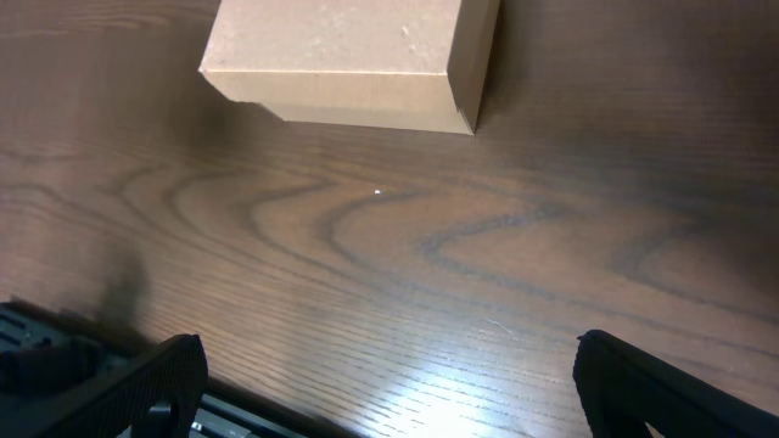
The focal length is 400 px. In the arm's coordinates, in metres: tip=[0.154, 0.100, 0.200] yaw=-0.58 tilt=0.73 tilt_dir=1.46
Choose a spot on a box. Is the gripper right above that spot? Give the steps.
Box: at (369, 62)
Where the gripper would land: (495, 321)
Gap right in the image ≈ -0.054 m
Gap up in the image ≈ 0.158 m
Image right, in the arm's axes = (cos(yaw), sin(yaw)) = (cos(-0.58), sin(-0.58)) = (0.836, -0.548)
Image up, in the arm's axes = (-sin(yaw), cos(yaw)) = (0.548, 0.836)
Move = gap right · image right + gap up · image up = -0.054 · (0.836, -0.548) + 0.158 · (0.548, 0.836) = (0.041, 0.162) m
Target = tip + move = (0.154, 0.100) + (0.041, 0.162) = (0.195, 0.262) m
Length of the move = √(0.041² + 0.162²) = 0.167 m
Lined up (within 0.02 m)? 0.167 ≥ 0.02, so no
